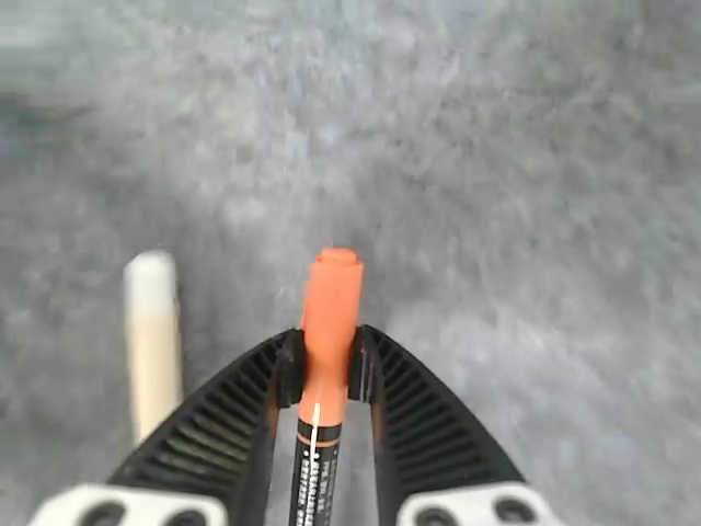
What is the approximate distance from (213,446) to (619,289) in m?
0.119

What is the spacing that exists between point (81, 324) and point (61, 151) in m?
0.054

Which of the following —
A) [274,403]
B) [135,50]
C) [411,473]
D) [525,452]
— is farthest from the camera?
[525,452]

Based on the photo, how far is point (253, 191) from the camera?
145 millimetres

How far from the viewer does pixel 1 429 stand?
0.168m

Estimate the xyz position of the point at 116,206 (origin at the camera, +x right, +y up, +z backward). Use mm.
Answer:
(-73, 17, -148)

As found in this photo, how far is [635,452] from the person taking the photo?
15.5 cm

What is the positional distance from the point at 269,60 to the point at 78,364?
114 millimetres

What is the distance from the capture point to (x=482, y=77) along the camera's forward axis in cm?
13.4

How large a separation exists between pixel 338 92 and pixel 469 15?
3.9 centimetres

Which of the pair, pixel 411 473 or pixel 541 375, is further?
pixel 541 375

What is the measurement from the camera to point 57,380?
0.533 feet

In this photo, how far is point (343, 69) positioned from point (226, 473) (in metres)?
0.104

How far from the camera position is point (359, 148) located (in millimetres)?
140

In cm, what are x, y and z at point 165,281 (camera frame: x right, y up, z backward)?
(-5.9, -0.5, -15.1)

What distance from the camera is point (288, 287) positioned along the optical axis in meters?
0.151

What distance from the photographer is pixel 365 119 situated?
138 mm

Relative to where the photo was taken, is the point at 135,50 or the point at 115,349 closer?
the point at 135,50

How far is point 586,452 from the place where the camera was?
6.16 inches

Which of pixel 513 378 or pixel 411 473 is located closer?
pixel 411 473

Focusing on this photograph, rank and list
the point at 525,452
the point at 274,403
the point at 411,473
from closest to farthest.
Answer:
the point at 411,473 < the point at 274,403 < the point at 525,452

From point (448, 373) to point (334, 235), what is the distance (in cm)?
5.6

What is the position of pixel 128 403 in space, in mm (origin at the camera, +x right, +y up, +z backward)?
(-77, -46, -163)
